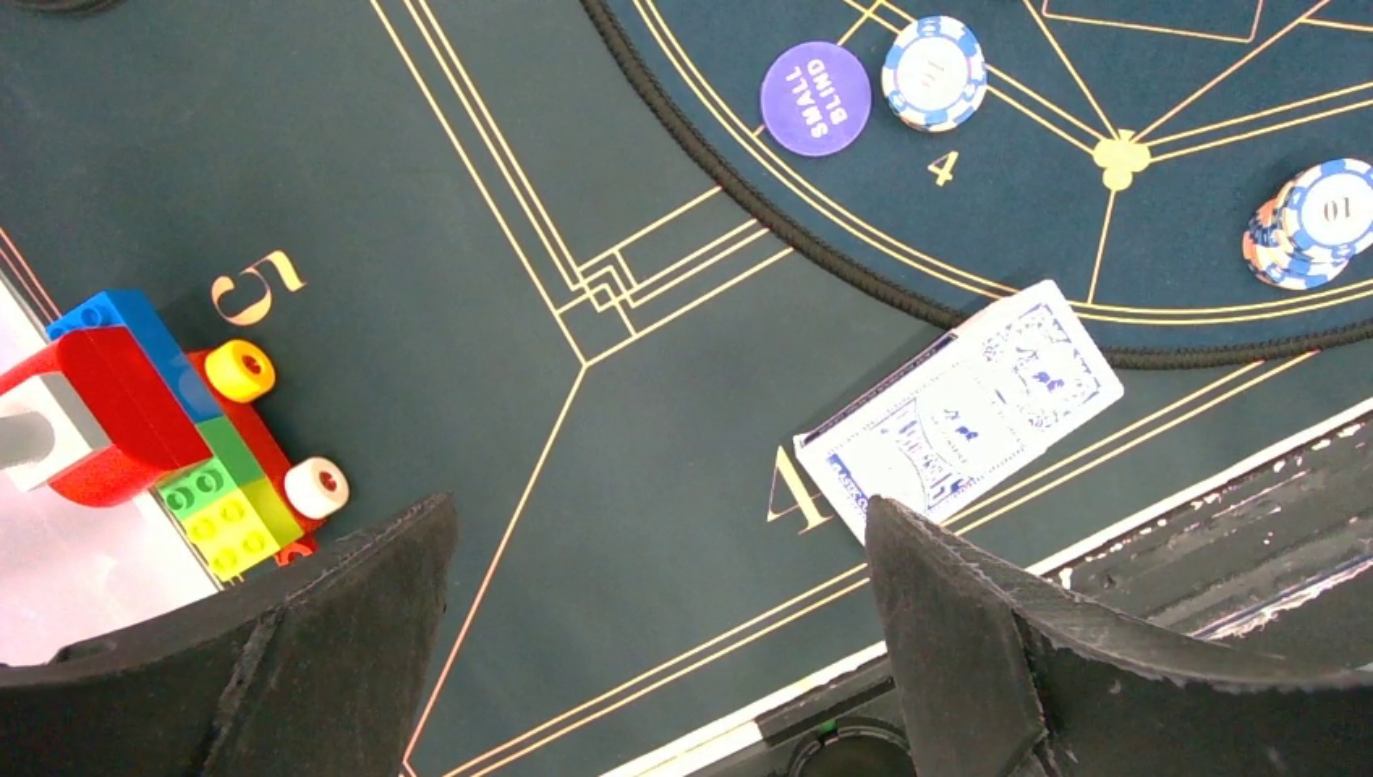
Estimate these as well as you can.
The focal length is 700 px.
Compute the depth of the blue-and-white striped chip in camera coordinates. Use cm. 28.2
Tell me if the purple button disc would slide into a 2.4 centimetres opening without touching the sides. (yes/no) no
What is the depth value of the gold-lined dark-blue mat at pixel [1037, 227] (cm)? 30.7
